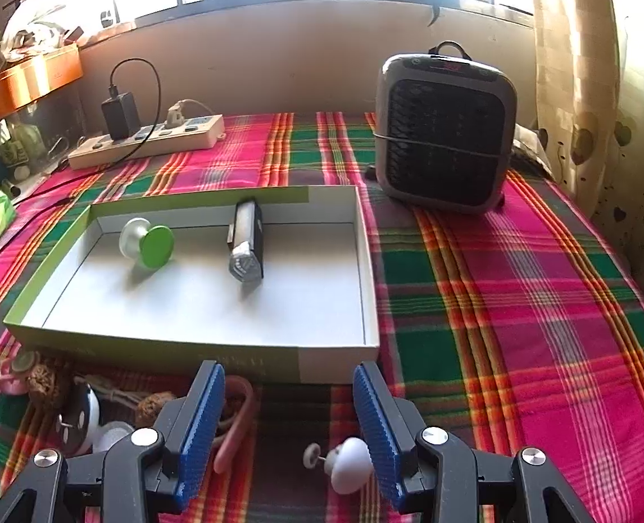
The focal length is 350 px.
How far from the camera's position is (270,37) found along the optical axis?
503 millimetres

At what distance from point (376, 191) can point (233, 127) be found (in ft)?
0.936

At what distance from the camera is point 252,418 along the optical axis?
0.528ft

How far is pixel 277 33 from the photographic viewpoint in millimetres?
498

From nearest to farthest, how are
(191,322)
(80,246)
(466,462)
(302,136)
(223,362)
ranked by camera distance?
(466,462) < (223,362) < (191,322) < (80,246) < (302,136)

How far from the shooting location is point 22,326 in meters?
0.155

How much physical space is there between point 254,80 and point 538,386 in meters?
0.603

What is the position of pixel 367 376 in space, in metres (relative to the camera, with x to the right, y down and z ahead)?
(0.015, 0.036, 0.106)

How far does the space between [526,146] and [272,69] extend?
0.425 metres

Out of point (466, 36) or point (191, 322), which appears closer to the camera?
point (191, 322)

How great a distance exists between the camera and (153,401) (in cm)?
13.7

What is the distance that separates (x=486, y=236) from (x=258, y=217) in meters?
0.190

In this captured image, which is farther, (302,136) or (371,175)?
(302,136)

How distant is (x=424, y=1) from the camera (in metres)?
0.442

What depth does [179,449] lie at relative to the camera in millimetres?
68

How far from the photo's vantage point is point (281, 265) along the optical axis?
0.244m

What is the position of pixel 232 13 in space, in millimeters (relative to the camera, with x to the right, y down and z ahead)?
(-139, -433, 473)

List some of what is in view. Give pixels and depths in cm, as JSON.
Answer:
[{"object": "black cylinder", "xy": [245, 246], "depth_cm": 21.9}, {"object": "white knob", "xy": [348, 463], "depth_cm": 12.4}, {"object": "walnut", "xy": [44, 381], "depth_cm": 14.1}, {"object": "small heater", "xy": [446, 131], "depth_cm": 24.7}, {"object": "shallow green-sided box lid", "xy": [199, 350], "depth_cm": 15.7}, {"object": "power strip", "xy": [145, 140], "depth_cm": 41.3}]
